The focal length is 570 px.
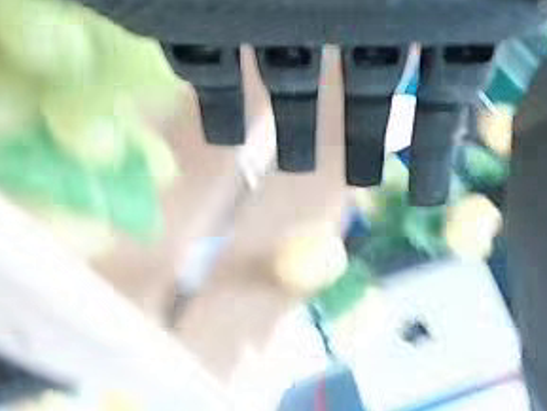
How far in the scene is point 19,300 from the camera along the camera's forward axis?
17.8 cm

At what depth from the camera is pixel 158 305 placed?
0.284 meters

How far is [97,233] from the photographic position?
215 millimetres

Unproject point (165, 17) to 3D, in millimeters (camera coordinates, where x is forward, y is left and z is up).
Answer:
(69, 12, 22)

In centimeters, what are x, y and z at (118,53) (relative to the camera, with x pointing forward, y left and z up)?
(18.2, 4.7, 4.6)

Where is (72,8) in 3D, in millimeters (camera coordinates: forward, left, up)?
(175, 58, 57)

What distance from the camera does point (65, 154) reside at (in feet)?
0.637

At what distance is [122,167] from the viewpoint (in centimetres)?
20.5

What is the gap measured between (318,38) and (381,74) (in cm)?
4.2

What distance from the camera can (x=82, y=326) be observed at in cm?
18.6

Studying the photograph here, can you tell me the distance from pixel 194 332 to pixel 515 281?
196 mm

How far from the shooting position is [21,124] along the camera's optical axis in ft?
0.613

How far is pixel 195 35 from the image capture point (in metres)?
0.078

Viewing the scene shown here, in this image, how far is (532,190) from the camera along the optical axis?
7.8 cm
